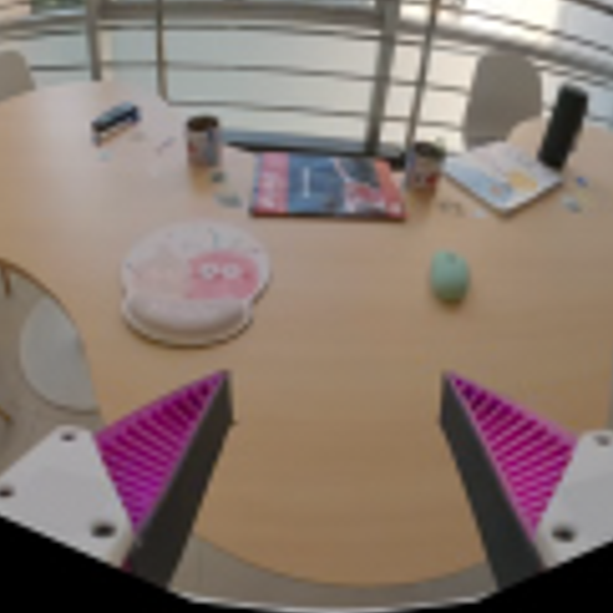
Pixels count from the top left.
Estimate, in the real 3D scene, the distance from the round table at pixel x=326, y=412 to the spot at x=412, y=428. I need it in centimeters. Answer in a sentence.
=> The Euclidean distance from the round table at pixel x=326, y=412 to the spot at x=412, y=428 measures 10.3 cm.
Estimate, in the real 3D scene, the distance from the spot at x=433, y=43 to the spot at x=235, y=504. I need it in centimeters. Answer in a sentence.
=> The Euclidean distance from the spot at x=433, y=43 to the spot at x=235, y=504 measures 203.4 cm.
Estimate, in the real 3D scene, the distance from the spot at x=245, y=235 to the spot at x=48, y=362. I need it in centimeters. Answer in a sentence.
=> The Euclidean distance from the spot at x=245, y=235 to the spot at x=48, y=362 measures 106.4 cm.
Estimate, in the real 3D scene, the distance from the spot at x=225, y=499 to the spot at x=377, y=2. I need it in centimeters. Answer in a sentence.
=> The Euclidean distance from the spot at x=225, y=499 to the spot at x=377, y=2 measures 205.5 cm.
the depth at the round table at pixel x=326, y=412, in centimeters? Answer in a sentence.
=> Seen from the camera, the round table at pixel x=326, y=412 lies at a depth of 51.7 cm.
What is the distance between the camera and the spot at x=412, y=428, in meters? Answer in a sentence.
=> Relative to the camera, the spot at x=412, y=428 sits at a depth of 0.506 m.
